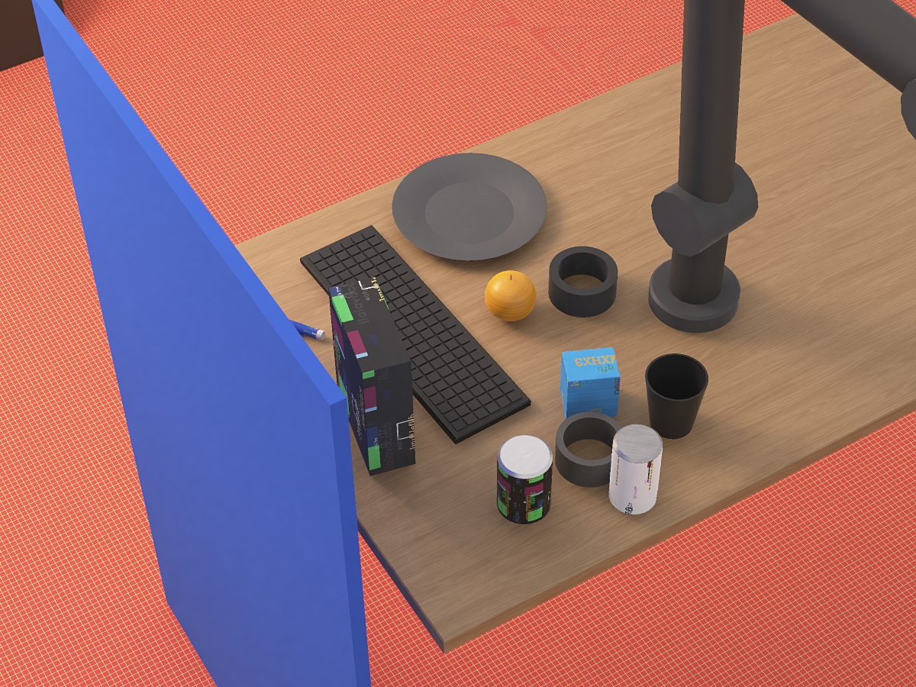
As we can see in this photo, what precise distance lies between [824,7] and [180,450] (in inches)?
44.66

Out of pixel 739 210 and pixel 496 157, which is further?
pixel 496 157

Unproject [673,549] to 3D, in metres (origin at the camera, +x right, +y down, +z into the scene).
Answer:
(0.407, 0.388, 3.509)

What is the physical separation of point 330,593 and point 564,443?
482 millimetres

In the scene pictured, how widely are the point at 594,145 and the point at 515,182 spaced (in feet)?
0.540

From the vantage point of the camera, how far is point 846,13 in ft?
7.360

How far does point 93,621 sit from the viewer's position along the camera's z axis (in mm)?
3414

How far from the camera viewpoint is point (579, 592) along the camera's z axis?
11.303 ft

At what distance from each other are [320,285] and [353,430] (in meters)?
0.298

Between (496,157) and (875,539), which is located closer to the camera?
(496,157)

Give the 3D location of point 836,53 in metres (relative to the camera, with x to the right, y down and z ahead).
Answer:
(0.649, -0.499, 3.195)

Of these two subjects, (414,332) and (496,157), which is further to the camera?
(496,157)

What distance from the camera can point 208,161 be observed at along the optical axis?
167.15 inches

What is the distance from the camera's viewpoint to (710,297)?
2.751 m

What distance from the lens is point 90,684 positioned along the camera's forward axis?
3325mm

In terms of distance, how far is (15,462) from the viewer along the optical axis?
12.022 feet

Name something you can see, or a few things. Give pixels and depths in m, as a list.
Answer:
- cup [675, 393]: 2.650 m

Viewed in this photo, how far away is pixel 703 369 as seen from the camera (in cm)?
258.6
